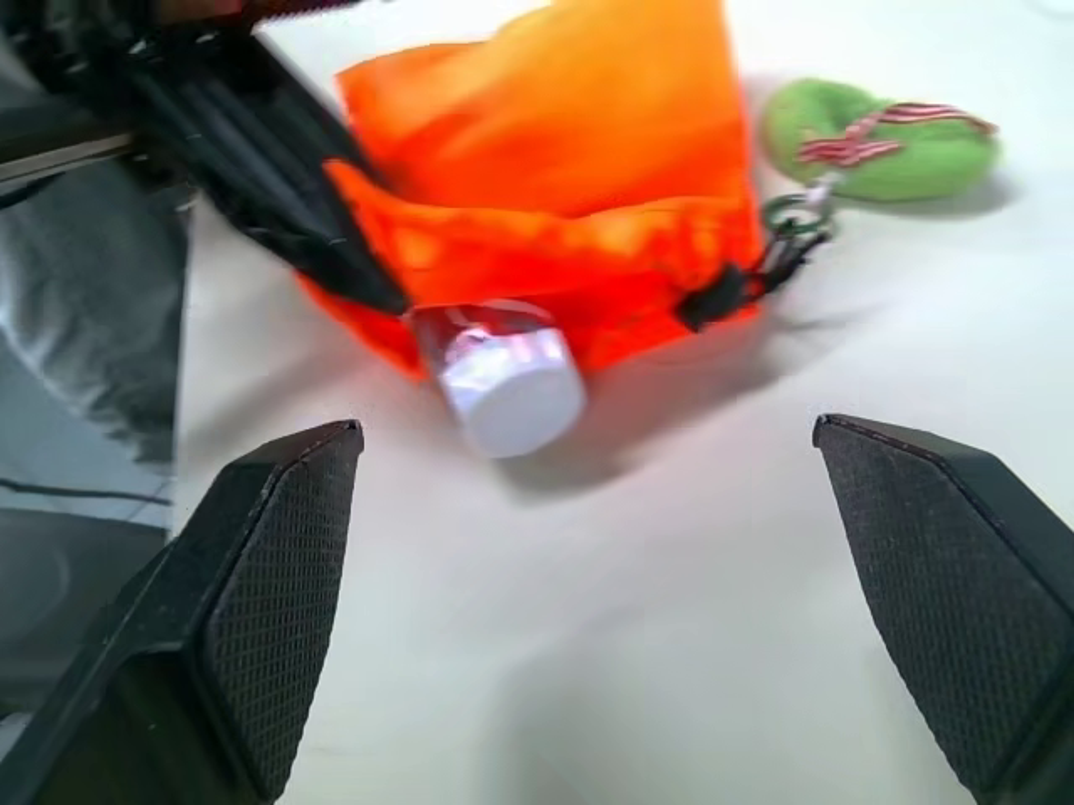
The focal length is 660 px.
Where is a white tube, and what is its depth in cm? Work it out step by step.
Pixel: (502, 384)
Edges: (445, 397), (562, 332)
Size in the image = √((562 - 445)² + (397 - 332)²) = 134 px
True size ≈ 3.2 cm
Distance = focal length · true size / size in the image = 660 · 3.2 / 134 = 15.8 cm
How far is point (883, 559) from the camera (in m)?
0.083
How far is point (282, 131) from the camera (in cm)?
14.9
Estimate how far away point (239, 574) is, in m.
0.062
